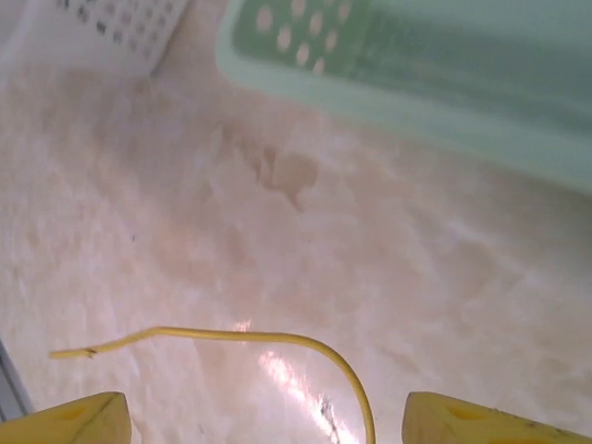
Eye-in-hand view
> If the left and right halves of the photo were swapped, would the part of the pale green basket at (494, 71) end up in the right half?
No.
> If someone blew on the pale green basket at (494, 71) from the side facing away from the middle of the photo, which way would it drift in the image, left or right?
Left.
